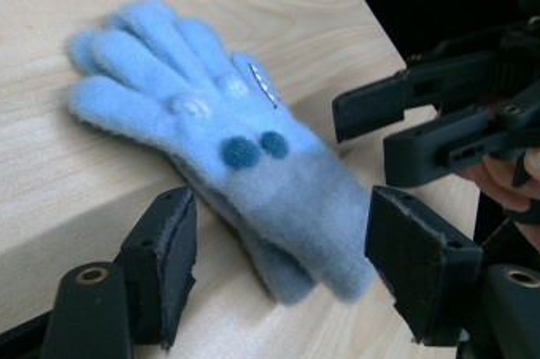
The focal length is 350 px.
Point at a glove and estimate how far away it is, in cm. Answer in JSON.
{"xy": [234, 164], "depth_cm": 9.8}
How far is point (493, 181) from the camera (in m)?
0.197
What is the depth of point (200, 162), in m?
0.095
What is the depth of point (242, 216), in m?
0.104
